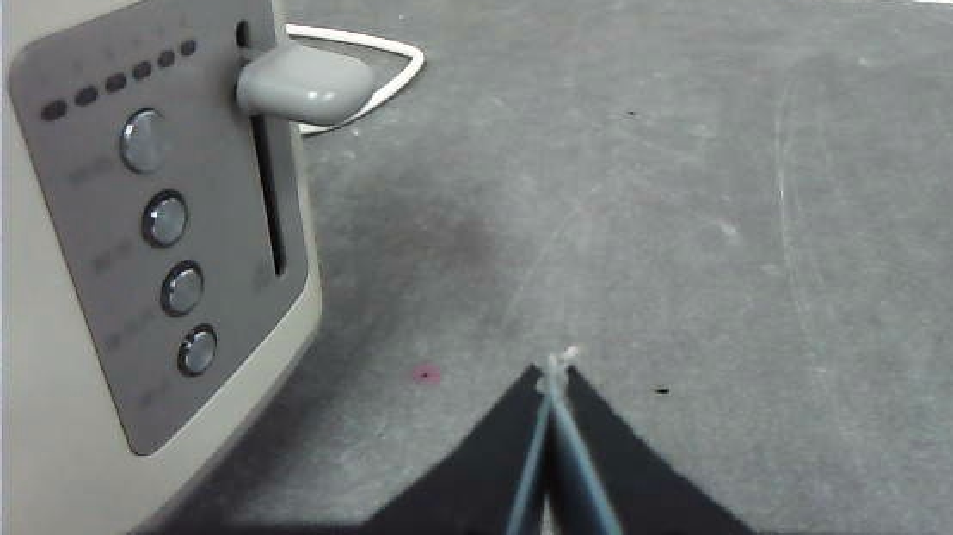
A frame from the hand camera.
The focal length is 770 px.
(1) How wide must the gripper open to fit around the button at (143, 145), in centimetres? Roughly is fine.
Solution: 1
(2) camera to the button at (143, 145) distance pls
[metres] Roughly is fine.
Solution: 0.17
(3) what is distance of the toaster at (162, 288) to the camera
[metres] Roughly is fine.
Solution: 0.19
